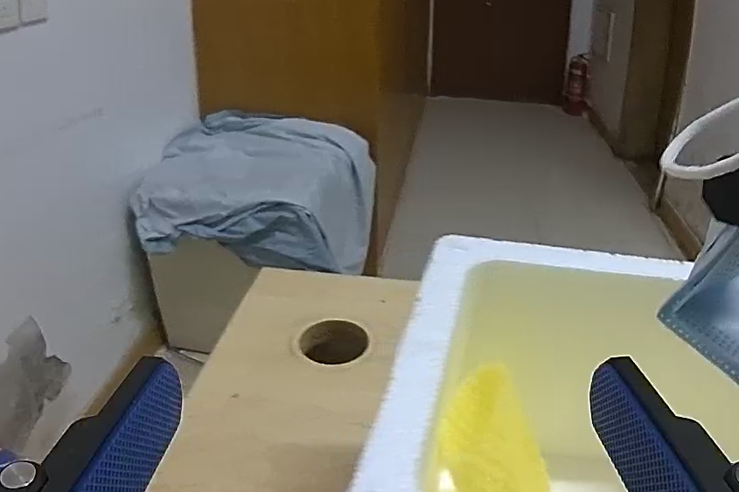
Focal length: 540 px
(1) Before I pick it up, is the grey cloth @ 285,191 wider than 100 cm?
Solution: No
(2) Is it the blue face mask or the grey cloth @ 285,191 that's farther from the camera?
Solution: The grey cloth
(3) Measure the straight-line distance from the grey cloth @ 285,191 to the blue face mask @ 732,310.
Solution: 117.9 cm
